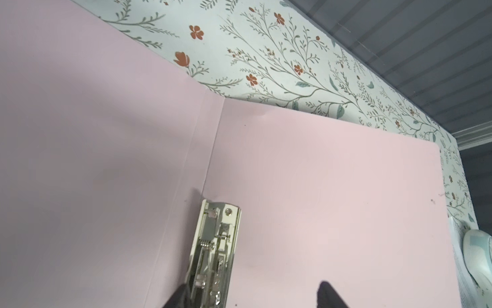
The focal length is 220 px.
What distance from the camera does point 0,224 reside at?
13.1 cm

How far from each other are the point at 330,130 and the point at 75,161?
211 millimetres

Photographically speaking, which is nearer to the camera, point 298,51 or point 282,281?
point 282,281

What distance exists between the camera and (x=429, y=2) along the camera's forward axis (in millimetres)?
370

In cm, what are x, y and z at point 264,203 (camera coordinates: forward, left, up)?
(20.2, -1.8, -4.2)

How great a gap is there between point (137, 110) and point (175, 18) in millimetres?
110

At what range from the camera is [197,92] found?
224mm

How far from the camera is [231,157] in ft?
0.704

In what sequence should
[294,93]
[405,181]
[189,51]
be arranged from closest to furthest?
[405,181] → [189,51] → [294,93]

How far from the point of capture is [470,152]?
0.629m

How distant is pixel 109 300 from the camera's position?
0.467ft

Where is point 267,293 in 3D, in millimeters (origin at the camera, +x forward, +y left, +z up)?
(180, -18, -108)

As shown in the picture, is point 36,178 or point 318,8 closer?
point 36,178

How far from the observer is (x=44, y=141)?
0.152 meters

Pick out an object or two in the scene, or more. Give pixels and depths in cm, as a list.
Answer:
- folder [331, 191]: 20.1 cm
- metal clip [215, 271]: 16.8 cm

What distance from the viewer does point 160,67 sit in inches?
8.34

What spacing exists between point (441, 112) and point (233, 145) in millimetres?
643

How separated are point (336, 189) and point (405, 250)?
2.94 inches
